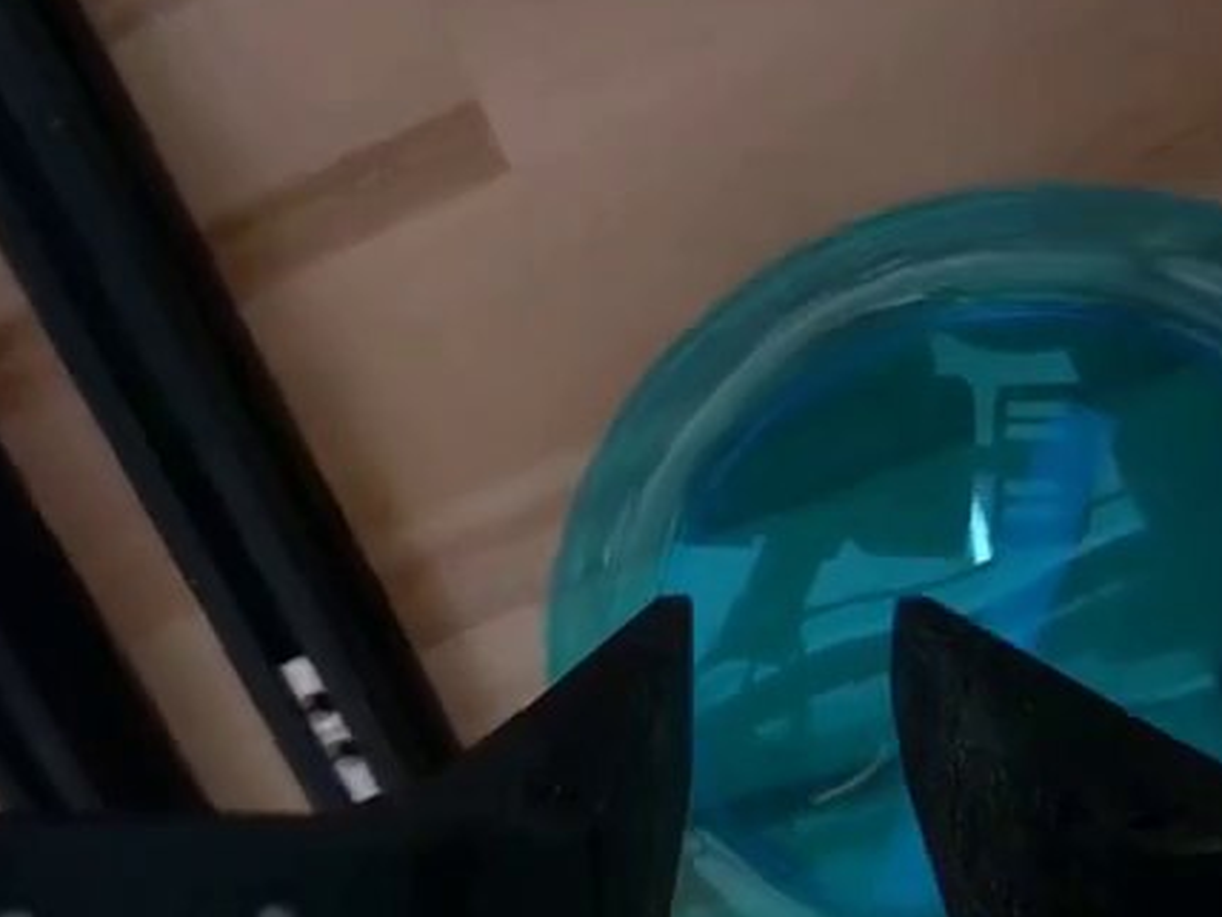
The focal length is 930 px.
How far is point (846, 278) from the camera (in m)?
0.153
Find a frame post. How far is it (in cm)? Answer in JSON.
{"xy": [115, 418], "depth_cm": 14.7}
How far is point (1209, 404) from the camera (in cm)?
15.2
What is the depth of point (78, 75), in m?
0.145
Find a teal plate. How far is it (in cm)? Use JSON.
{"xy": [1046, 535], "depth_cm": 15.9}
